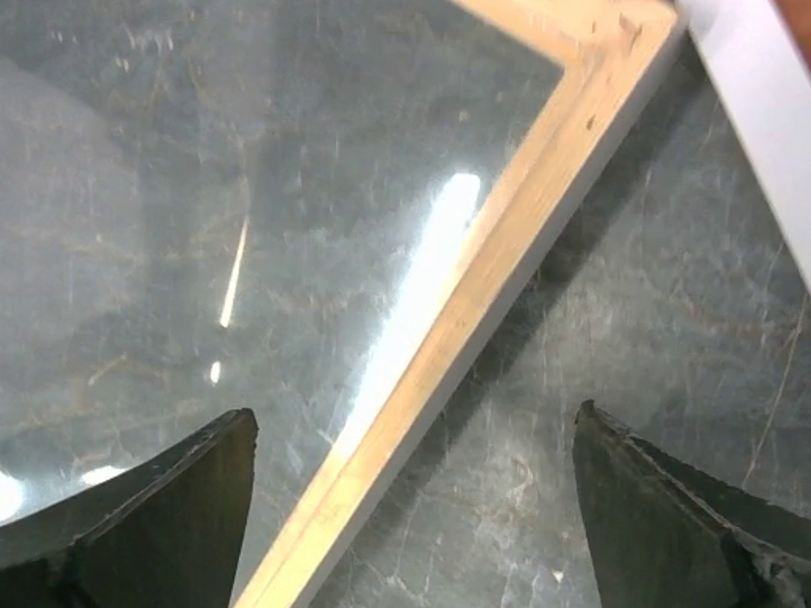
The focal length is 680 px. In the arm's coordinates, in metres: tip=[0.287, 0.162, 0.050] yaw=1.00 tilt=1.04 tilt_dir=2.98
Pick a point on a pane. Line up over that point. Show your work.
Pane: pixel (117, 230)
Where the gripper would land: (501, 410)
Offset right in the image: about -0.184 m
Offset up in the image: about 0.071 m
Image right, in the arm's axes = (cos(yaw), sin(yaw)) = (cos(1.00), sin(1.00)) = (0.540, 0.841)
Image up, in the arm's axes = (-sin(yaw), cos(yaw)) = (-0.841, 0.540)
Move = offset right * image right + offset up * image up = -0.184 * (0.540, 0.841) + 0.071 * (-0.841, 0.540) = (-0.159, -0.116) m
Goal = tip + move = (0.287, 0.162) + (-0.159, -0.116) = (0.128, 0.046) m
Distance to move = sqrt((-0.159)^2 + (-0.116)^2) = 0.197 m
Lined up already (within 0.02 m)? 0.197 >= 0.02, so no
